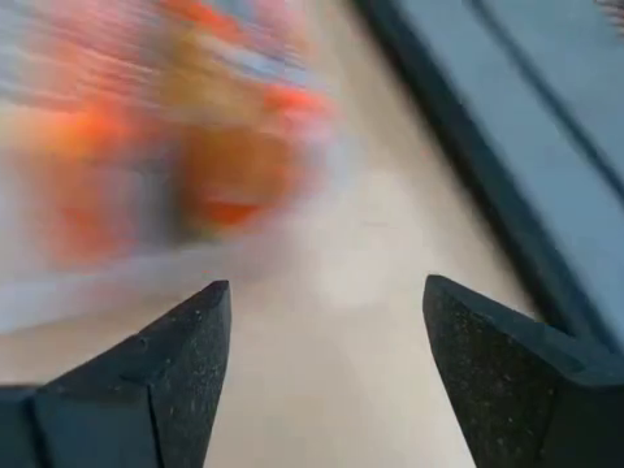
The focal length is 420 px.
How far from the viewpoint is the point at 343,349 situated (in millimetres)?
189

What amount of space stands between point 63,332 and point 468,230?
199mm

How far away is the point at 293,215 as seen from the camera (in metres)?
0.21

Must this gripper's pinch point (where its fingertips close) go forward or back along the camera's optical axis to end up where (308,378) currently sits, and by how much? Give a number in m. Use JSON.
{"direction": "forward", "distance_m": 0.071}

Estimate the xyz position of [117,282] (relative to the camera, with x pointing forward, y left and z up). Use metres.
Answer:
(0.180, 0.086, -0.021)

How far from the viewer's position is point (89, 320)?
17.1 cm

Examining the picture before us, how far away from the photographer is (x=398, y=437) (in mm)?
179

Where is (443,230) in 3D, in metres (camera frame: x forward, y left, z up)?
(0.224, -0.068, 0.002)

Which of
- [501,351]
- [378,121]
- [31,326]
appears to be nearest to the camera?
[501,351]

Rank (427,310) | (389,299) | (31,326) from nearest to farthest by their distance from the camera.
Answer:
(427,310), (31,326), (389,299)

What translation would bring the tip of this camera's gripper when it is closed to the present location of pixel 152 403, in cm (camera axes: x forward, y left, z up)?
(-5.3, 2.5, -0.5)

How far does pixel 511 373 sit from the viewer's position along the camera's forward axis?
0.242 ft

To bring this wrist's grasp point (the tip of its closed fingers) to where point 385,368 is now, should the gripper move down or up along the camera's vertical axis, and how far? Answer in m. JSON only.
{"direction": "down", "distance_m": 0.041}

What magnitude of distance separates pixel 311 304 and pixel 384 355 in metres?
0.04

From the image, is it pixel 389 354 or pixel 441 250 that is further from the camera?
pixel 441 250

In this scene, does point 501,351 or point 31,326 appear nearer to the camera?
point 501,351

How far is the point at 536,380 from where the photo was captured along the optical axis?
0.07 meters

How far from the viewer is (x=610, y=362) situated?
68 millimetres

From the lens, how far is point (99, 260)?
0.598ft

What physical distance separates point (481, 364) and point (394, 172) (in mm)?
162

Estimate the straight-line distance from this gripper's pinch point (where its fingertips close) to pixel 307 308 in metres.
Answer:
0.09

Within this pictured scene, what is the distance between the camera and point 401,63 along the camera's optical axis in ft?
0.88

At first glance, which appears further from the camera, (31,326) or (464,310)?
(31,326)

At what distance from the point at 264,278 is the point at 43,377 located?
9.8 cm

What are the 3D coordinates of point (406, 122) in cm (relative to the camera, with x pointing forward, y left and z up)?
(24.9, -5.4, 6.5)

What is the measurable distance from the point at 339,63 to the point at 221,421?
20.8cm

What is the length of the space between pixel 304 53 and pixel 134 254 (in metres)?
0.15
